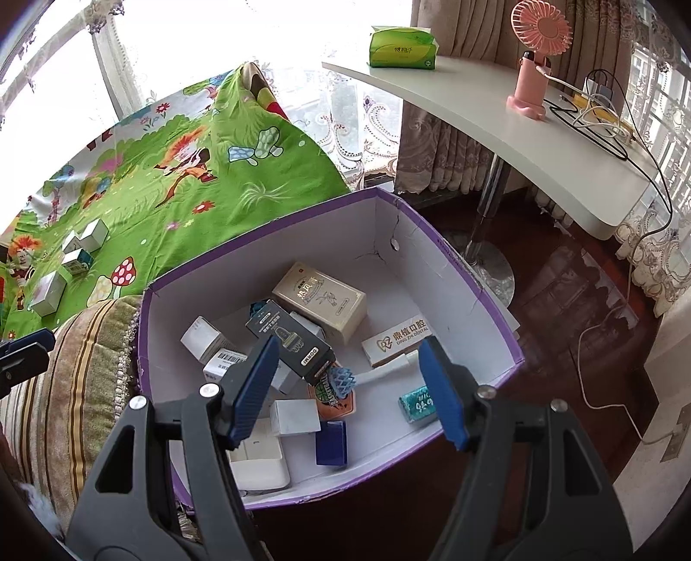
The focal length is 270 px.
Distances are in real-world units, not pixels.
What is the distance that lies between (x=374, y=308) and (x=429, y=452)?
2.082 feet

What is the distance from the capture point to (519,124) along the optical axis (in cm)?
23.5

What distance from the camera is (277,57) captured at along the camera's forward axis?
54.2 centimetres

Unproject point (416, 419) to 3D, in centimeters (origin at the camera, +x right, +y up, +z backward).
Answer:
(6.6, -14.9, -22.6)

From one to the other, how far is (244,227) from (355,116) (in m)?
0.695

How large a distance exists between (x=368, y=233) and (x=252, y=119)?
0.879 ft

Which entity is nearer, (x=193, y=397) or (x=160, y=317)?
(x=193, y=397)

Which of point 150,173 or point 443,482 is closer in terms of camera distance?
point 150,173

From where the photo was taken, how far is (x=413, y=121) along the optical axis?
813 mm

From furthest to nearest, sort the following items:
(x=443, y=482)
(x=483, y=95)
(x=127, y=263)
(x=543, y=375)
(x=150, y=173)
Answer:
(x=543, y=375)
(x=443, y=482)
(x=150, y=173)
(x=483, y=95)
(x=127, y=263)

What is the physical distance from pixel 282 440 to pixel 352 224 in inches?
10.41

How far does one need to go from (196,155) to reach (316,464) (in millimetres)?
547

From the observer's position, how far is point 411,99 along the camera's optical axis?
300 mm

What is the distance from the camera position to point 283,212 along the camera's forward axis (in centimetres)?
29.3

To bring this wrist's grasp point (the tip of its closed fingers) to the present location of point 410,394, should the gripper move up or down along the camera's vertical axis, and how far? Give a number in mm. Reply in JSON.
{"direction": "down", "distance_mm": 90}

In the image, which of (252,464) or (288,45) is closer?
(252,464)

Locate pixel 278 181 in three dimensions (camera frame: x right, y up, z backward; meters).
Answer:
(-0.094, 0.114, -0.328)

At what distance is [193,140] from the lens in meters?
0.460

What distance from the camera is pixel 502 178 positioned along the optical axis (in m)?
0.579

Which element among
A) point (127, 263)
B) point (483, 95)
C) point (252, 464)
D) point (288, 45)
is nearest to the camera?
point (252, 464)

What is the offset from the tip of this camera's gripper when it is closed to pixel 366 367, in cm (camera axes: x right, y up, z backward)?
(1.8, -7.4, -15.1)

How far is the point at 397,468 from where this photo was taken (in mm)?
622

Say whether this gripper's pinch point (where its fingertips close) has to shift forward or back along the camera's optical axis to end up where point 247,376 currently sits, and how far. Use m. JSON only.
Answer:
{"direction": "back", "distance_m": 0.046}

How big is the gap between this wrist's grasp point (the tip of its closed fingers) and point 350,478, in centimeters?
11.5

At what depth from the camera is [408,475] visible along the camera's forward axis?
0.604 m

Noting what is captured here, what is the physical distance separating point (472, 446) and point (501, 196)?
2.402 feet

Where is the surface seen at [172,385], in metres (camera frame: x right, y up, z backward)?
(-0.183, -0.121, -0.209)
